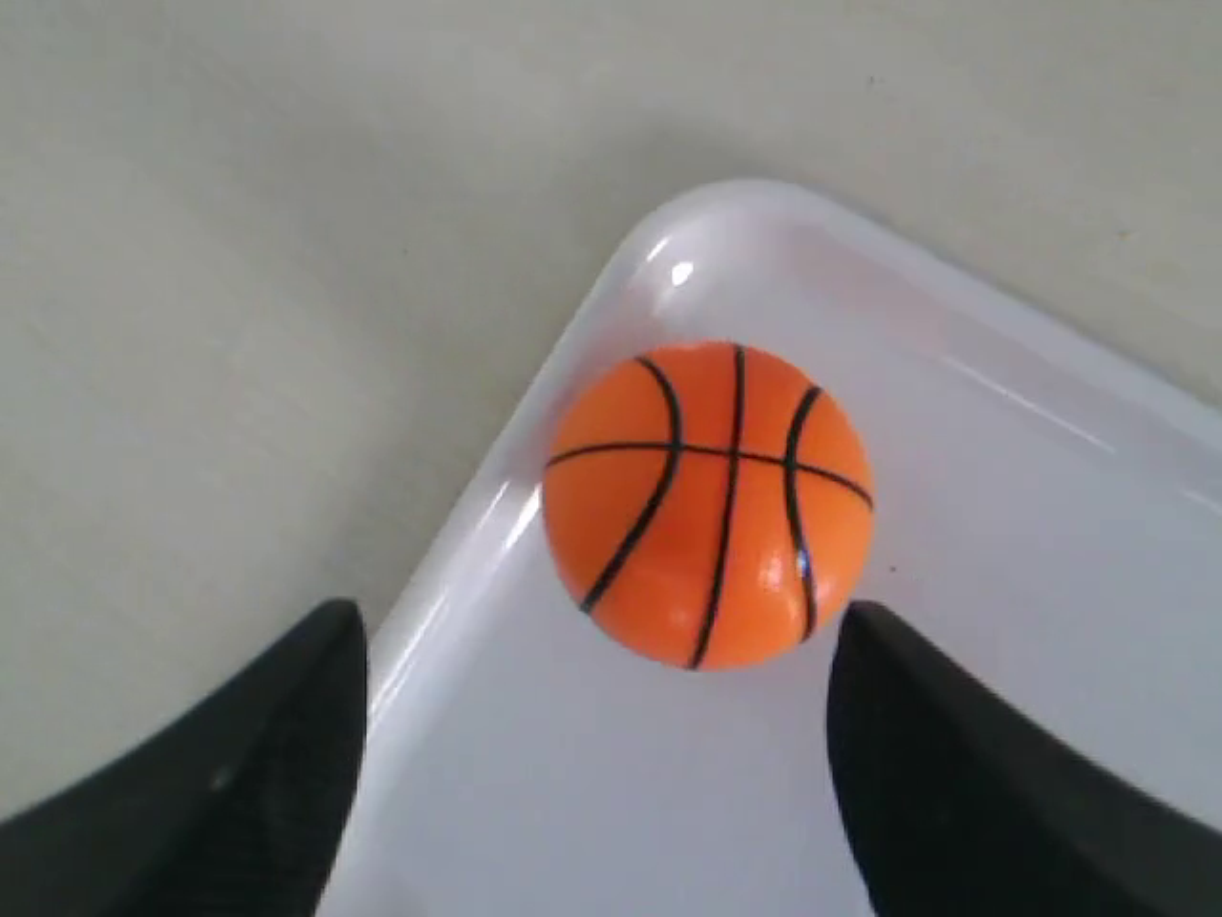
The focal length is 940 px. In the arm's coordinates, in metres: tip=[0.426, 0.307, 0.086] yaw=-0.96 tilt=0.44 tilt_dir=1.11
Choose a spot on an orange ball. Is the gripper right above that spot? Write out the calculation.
Orange ball: pixel (707, 501)
Going straight down, the gripper lands at: (642, 625)
Offset right in the picture: about 0.010 m
Offset up in the picture: about 0.020 m
Picture right, in the arm's axes = (cos(yaw), sin(yaw)) = (cos(-0.96), sin(-0.96)) = (0.574, -0.819)
Picture up, in the arm's axes = (-sin(yaw), cos(yaw)) = (0.819, 0.574)
Move = offset right * picture right + offset up * picture up = 0.010 * (0.574, -0.819) + 0.020 * (0.819, 0.574) = (0.022, 0.003) m
New position = tip + move = (0.426, 0.307) + (0.022, 0.003) = (0.448, 0.310) m
Length of the move = sqrt(0.022^2 + 0.003^2) = 0.022 m
Lined up (within 0.02 m)? 0.022 >= 0.02, so no
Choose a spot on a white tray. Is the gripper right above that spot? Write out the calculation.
White tray: pixel (1032, 633)
Going straight down, the gripper lands at: (642, 625)
Offset right in the picture: about 0.069 m
Offset up in the picture: about -0.007 m
Picture right, in the arm's axes = (cos(yaw), sin(yaw)) = (cos(-0.96), sin(-0.96)) = (0.574, -0.819)
Picture up, in the arm's axes = (-sin(yaw), cos(yaw)) = (0.819, 0.574)
Move = offset right * picture right + offset up * picture up = 0.069 * (0.574, -0.819) + (-0.007) * (0.819, 0.574) = (0.034, -0.061) m
New position = tip + move = (0.426, 0.307) + (0.034, -0.061) = (0.460, 0.246) m
Length of the move = sqrt(0.034^2 + (-0.061)^2) = 0.070 m
Lined up (within 0.02 m)? 0.070 >= 0.02, so no
